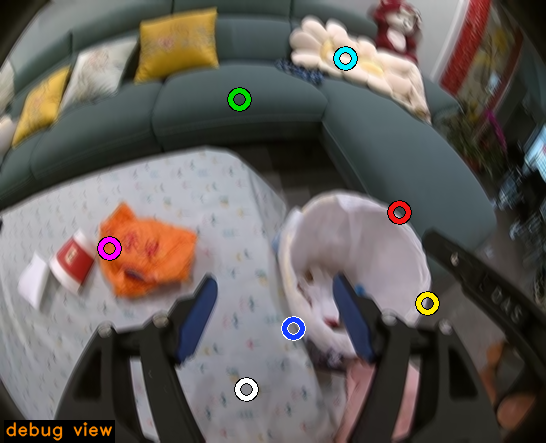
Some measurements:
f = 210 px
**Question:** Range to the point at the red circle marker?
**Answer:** Approximately 50 cm.

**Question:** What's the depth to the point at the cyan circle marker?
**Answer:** Approximately 88 cm.

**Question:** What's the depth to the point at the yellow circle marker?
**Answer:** Approximately 73 cm.

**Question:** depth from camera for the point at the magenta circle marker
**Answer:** Approximately 22 cm.

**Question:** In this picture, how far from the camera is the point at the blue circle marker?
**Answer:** Approximately 24 cm.

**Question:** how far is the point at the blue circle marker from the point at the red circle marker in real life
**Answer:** Approximately 44 cm.

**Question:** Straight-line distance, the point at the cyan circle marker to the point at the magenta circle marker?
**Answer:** Approximately 134 cm.

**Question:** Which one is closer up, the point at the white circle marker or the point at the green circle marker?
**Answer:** The point at the white circle marker.

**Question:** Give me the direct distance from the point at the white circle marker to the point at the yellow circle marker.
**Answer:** Approximately 94 cm.

